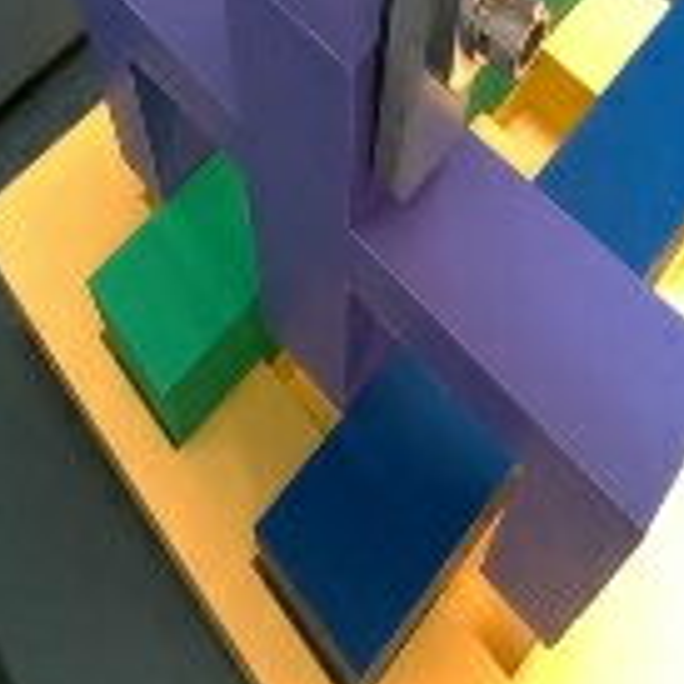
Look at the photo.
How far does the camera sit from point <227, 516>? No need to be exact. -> About 22 cm
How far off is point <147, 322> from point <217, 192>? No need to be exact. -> About 4 cm
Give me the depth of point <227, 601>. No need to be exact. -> About 22 cm
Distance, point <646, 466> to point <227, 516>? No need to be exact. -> About 12 cm
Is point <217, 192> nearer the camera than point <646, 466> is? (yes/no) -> No
